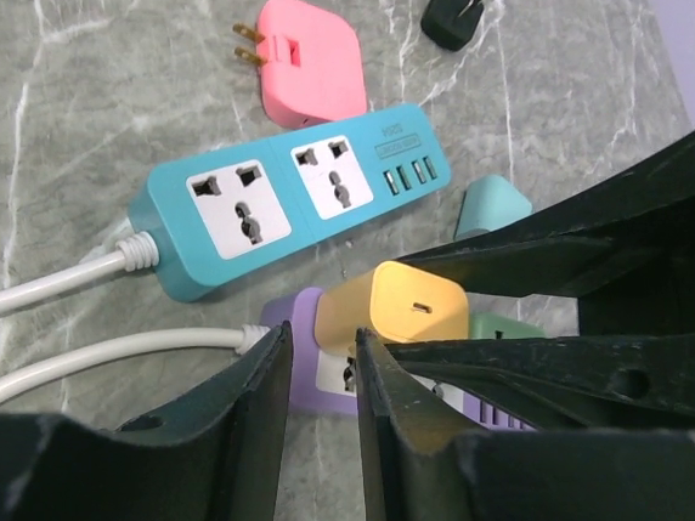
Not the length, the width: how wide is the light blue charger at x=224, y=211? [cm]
Approximately 4.8 centimeters.
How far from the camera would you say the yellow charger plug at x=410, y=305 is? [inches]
Approximately 6.4 inches.
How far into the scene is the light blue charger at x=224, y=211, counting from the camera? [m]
Approximately 0.180 meters.
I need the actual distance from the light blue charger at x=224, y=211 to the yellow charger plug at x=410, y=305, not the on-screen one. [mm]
Approximately 78 millimeters.
